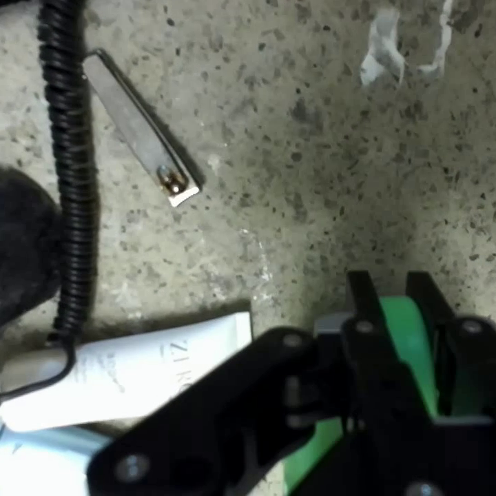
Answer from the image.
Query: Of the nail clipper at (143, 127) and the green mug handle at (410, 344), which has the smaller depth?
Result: the green mug handle
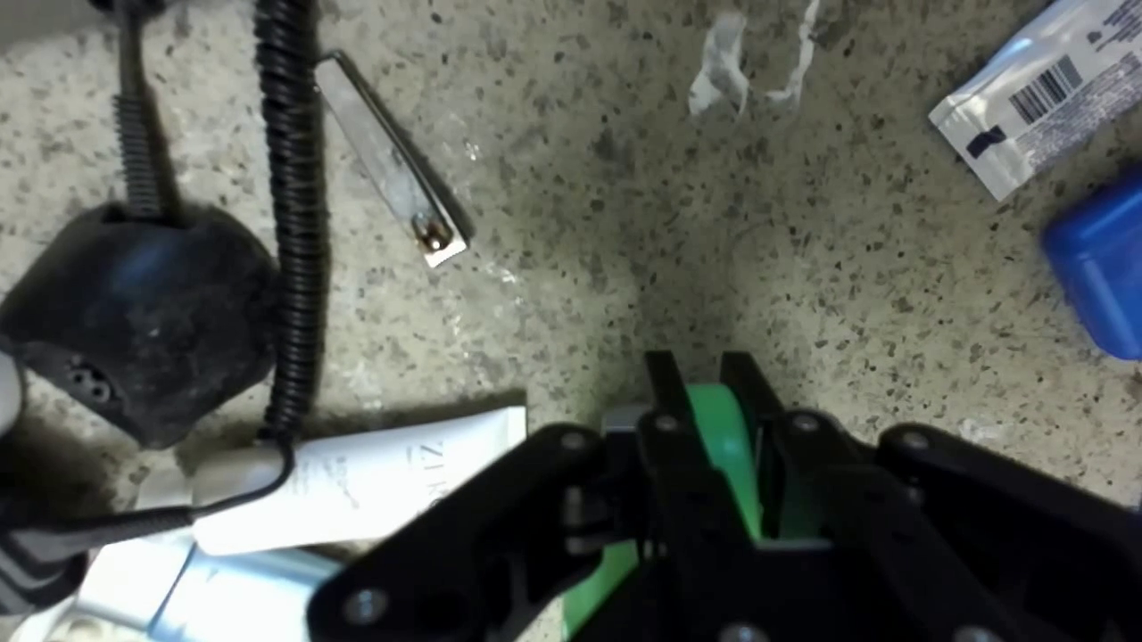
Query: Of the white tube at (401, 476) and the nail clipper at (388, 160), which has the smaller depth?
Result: the nail clipper
